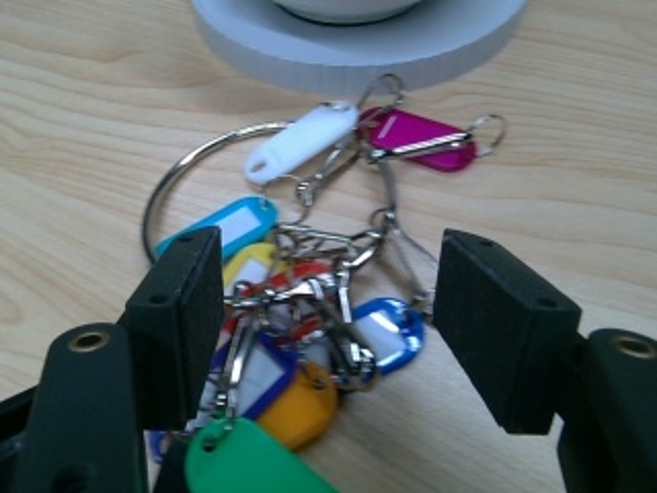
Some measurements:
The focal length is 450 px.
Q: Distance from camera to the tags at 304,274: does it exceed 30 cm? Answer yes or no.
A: No.
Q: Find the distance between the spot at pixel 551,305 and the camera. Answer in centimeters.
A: 7.4
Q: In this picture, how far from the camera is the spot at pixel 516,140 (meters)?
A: 0.178
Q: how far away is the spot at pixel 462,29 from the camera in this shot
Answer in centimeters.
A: 19.2
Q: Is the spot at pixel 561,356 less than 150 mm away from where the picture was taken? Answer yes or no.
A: Yes.
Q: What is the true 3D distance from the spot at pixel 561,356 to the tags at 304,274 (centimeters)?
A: 8.0
